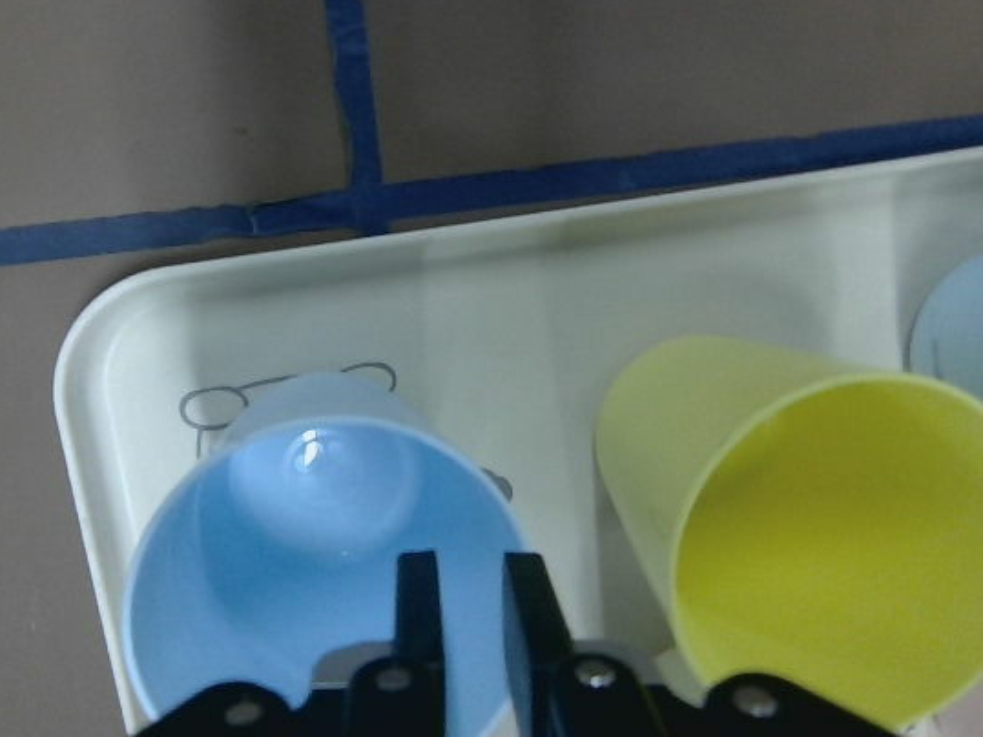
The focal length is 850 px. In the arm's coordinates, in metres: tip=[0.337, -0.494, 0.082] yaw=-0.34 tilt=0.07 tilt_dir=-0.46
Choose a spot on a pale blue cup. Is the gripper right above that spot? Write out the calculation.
Pale blue cup: pixel (263, 564)
Going straight down, the gripper lands at: (440, 505)
Error right in the image ≈ -0.045 m
Error up in the image ≈ -0.015 m
Image right, in the arm's axes = (cos(yaw), sin(yaw)) = (cos(-0.34), sin(-0.34)) = (0.943, -0.333)
Image up, in the arm's axes = (-sin(yaw), cos(yaw)) = (0.333, 0.943)
Move = error right * image right + error up * image up = -0.045 * (0.943, -0.333) + (-0.015) * (0.333, 0.943) = (-0.047, 0.001) m
Goal = tip + move = (0.337, -0.494) + (-0.047, 0.001) = (0.290, -0.493) m
Distance to move = sqrt((-0.047)^2 + 0.001^2) = 0.047 m
Lined up (within 0.02 m)? 0.047 >= 0.02, so no
